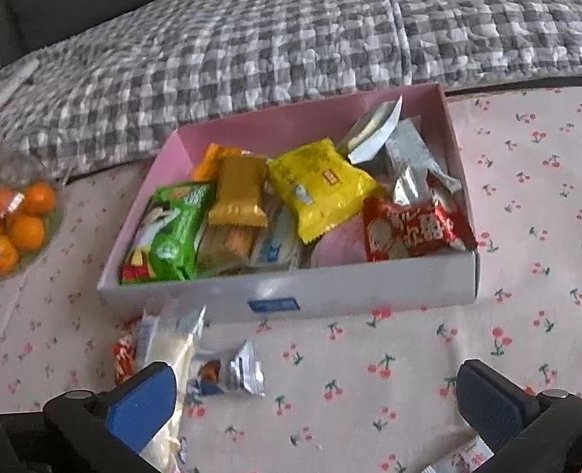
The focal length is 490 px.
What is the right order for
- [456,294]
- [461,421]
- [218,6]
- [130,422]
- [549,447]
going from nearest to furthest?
[549,447] → [130,422] → [461,421] → [456,294] → [218,6]

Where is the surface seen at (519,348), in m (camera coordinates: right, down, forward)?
(0.128, 0.063, 0.247)

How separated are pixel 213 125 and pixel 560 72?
12.83 inches

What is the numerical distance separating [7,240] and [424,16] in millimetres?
485

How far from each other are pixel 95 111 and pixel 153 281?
0.924 feet

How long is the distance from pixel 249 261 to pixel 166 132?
211mm

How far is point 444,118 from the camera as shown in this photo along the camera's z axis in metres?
0.353

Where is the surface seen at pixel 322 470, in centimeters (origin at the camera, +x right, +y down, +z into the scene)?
(1.5, 12.2, 23.4)

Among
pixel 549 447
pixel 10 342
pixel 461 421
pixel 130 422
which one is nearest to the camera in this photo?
pixel 549 447

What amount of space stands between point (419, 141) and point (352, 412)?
0.622ft

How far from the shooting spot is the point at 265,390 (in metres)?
0.279

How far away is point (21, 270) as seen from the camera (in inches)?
18.08

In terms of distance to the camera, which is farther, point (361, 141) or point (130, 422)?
point (361, 141)

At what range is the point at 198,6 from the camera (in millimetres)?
693

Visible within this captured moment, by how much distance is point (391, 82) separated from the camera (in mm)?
419

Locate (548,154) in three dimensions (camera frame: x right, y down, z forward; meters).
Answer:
(0.203, -0.067, 0.345)

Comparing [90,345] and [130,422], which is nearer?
[130,422]

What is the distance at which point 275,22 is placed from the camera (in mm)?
506

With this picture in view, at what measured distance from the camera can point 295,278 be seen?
28.0 cm

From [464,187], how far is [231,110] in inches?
10.07

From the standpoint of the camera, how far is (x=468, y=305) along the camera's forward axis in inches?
10.96

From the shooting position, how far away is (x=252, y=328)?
31.4 cm
